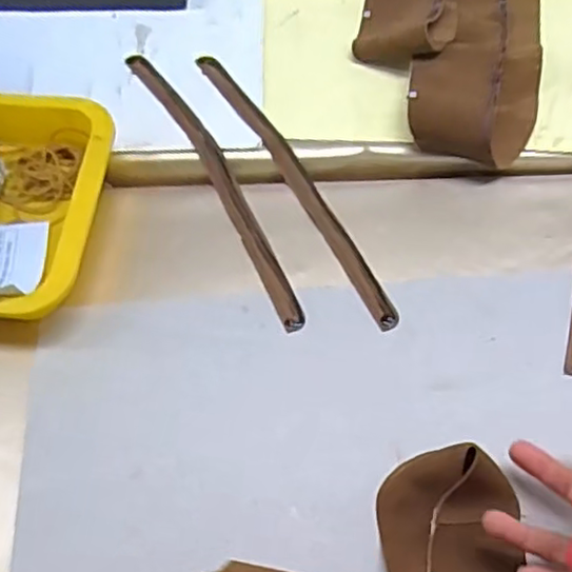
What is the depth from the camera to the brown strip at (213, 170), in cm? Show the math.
Edge pixels: (141, 55), (303, 326)
Real size parallel to the image plane ≈ 25.9 cm
Size in the image = √((303 − 141)² + (326 − 55)²) = 316 px
Focal length ≈ 690 px
Distance = focal length × real size ÷ size in the image = 690 × 25.9 ÷ 316 = 56.6 cm
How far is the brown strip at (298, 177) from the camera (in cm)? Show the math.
Edge pixels: (210, 57), (396, 324)
Real size parallel to the image plane ≈ 26.7 cm
Size in the image = √((396 − 210)² + (324 − 57)²) = 325 px
Distance = focal length × real size ÷ size in the image = 690 × 26.7 ÷ 325 = 56.7 cm
